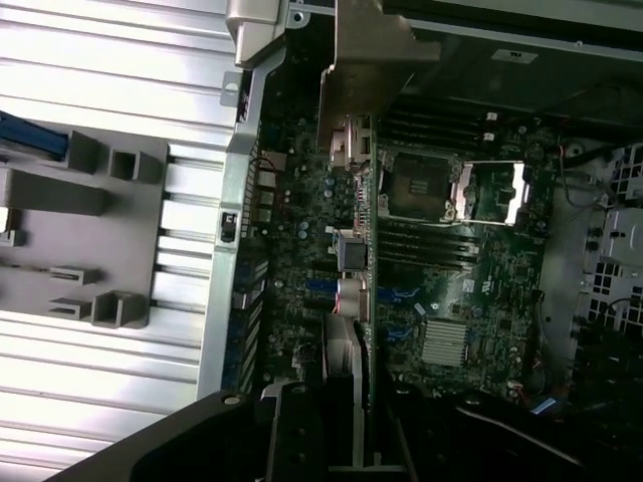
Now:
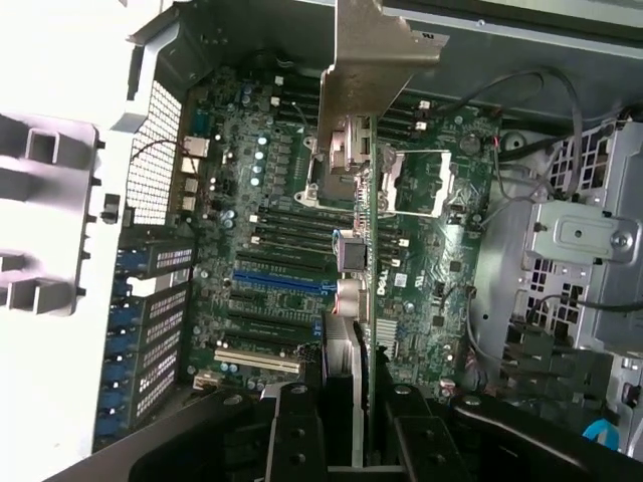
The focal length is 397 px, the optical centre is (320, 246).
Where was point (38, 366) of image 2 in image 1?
[114, 376]
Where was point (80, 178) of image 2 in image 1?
[153, 193]
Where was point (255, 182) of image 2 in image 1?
[328, 194]
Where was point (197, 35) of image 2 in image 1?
[290, 57]
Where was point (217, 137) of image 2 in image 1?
[291, 150]
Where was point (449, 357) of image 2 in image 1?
[518, 360]
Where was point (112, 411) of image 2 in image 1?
hidden
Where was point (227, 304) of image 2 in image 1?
[301, 313]
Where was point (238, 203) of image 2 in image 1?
[310, 214]
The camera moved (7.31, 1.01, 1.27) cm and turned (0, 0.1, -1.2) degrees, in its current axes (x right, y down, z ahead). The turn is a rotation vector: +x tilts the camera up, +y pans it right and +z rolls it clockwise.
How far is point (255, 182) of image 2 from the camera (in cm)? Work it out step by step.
Same point in image 1: (328, 194)
Lens distortion: small
Corrected for the turn = (328, 194) rotated by (0, -0.1, 1.2) degrees = (328, 194)
Shift in x = 328 - 255 = 73 px
Pixels from centre = 328 - 320 = 8 px
Depth = (focal length * move right - pixels from centre * move ahead) / shift = (397 * 7.31 - 8 * 1.27) / 73 = (2902.07 - 10.16) / 73 = 2891.91 / 73 = 39.6 cm
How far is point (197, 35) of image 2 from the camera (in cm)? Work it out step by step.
Same point in image 1: (290, 57)
Lens distortion: small
Corrected for the turn = (290, 57) rotated by (0, -0.1, 1.2) degrees = (293, 56)
Shift in x = 293 - 197 = 96 px
Pixels from centre = 293 - 320 = -27 px
Depth = (focal length * move right - pixels from centre * move ahead) / shift = (397 * 7.31 - (-27) * 1.27) / 96 = (2902.07 - (-34.29)) / 96 = 2936.36 / 96 = 30.6 cm
